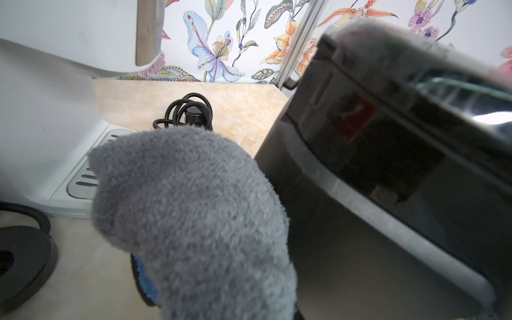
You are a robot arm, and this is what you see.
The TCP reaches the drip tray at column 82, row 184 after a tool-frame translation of 180 mm to the left, 23 mm down and 93 mm forward.
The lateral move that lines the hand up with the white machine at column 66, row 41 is 108 mm to the left.
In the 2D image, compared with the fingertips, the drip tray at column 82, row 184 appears higher.
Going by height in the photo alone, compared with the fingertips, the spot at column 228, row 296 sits lower.
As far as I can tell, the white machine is 103 mm from the camera.
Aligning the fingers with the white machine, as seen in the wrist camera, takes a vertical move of 97 mm up.
